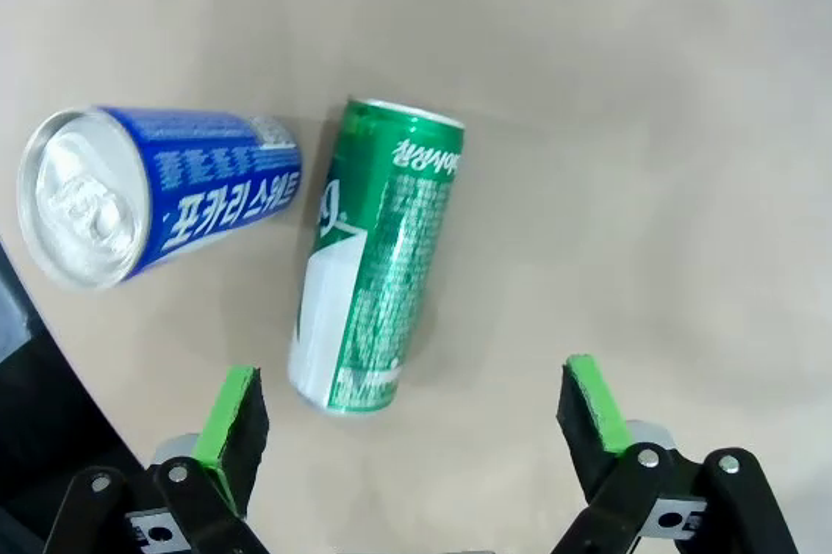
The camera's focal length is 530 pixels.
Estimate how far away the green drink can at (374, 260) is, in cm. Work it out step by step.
Real span ≈ 4.6 cm
Opposite edges: (315, 245), (426, 274)
Span in the image = √((426 - 315)² + (274 - 245)²) = 115 px
Depth = focal length × real span / span in the image = 530 × 4.6 / 115 = 21.2 cm
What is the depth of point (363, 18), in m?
0.239
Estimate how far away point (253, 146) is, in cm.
20.0
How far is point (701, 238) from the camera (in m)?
0.236
